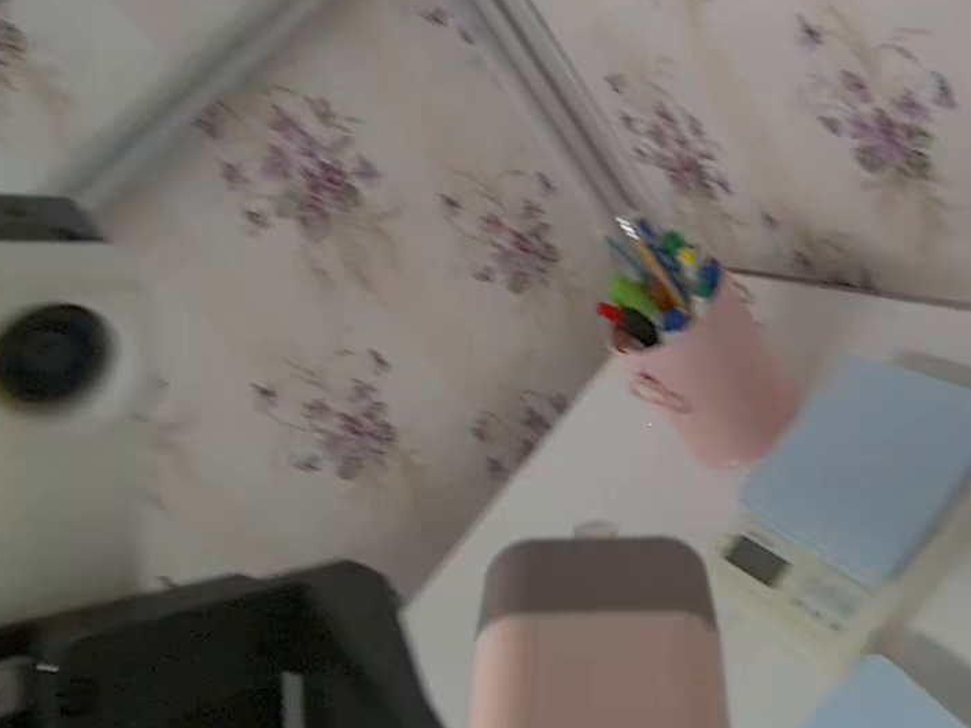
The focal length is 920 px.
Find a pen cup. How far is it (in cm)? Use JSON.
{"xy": [711, 376], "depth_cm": 61.3}
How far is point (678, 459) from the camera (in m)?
0.677
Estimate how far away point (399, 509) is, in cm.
82.7
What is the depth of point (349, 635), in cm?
19.5
